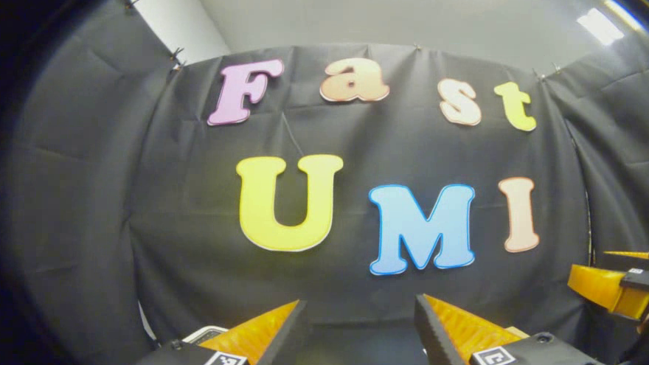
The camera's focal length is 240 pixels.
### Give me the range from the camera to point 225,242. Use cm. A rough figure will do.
72

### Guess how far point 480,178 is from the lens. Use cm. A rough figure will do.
71

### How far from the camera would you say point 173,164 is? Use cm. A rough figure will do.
80

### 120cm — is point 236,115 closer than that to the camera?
Yes.

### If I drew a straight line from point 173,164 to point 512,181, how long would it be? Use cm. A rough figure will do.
131

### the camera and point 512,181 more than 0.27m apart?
Yes.

